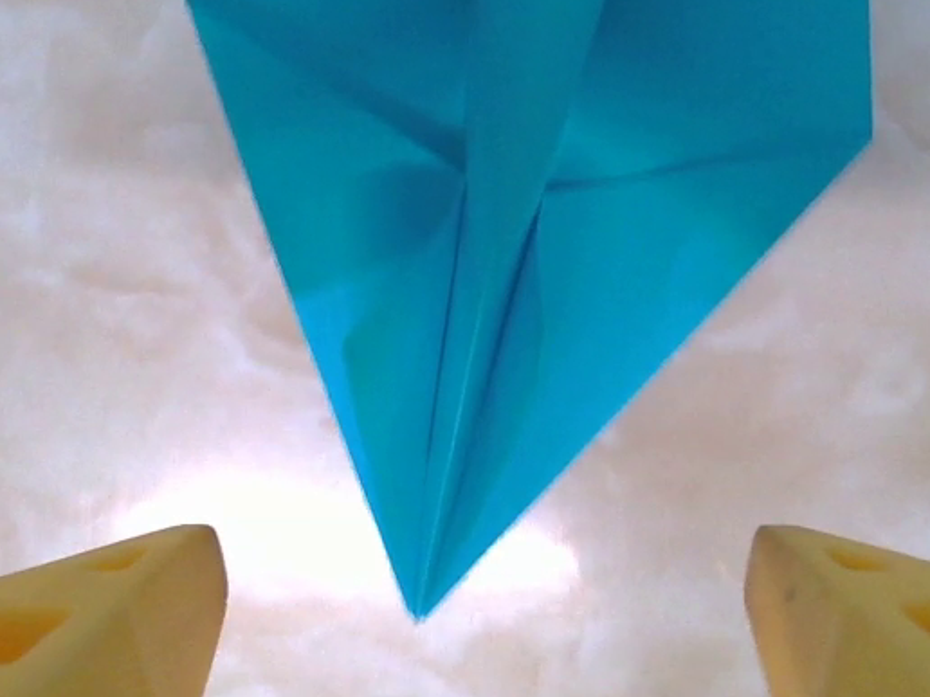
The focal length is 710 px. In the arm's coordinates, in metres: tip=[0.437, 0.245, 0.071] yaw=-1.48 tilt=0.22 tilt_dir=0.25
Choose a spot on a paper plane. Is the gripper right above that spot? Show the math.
Paper plane: pixel (528, 199)
Going straight down, the gripper lands at: (494, 415)
Offset right in the picture: about 0.006 m
Offset up in the picture: about 0.043 m
Picture right, in the arm's axes = (cos(yaw), sin(yaw)) = (cos(-1.48), sin(-1.48)) = (0.091, -0.996)
Picture up, in the arm's axes = (-sin(yaw), cos(yaw)) = (0.996, 0.091)
Move = offset right * picture right + offset up * picture up = 0.006 * (0.091, -0.996) + 0.043 * (0.996, 0.091) = (0.043, -0.002) m
New position = tip + move = (0.437, 0.245) + (0.043, -0.002) = (0.480, 0.243) m
Length of the move = sqrt(0.043^2 + (-0.002)^2) = 0.043 m
Lined up (within 0.02 m)? 0.043 >= 0.02, so no
